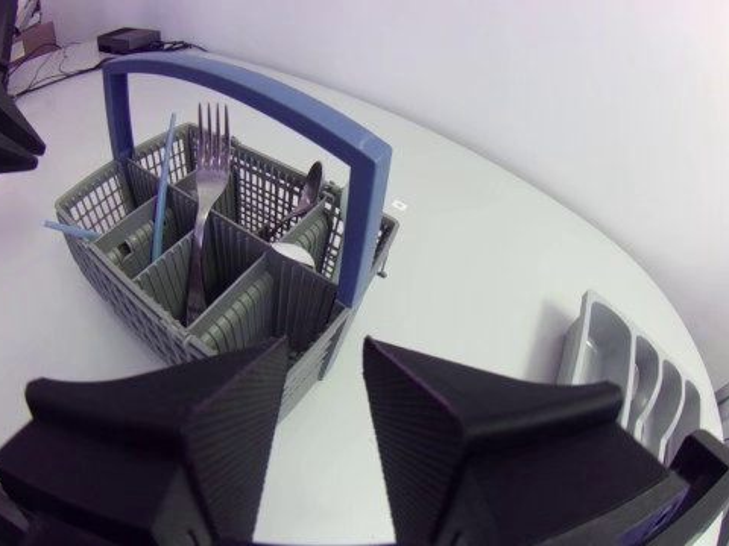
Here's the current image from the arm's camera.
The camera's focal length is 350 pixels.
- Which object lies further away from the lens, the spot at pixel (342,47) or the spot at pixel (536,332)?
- The more distant is the spot at pixel (342,47).
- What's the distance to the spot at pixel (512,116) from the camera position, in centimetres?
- The camera is 54.0 cm from the spot at pixel (512,116).
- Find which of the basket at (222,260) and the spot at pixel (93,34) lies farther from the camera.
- The more distant is the spot at pixel (93,34).
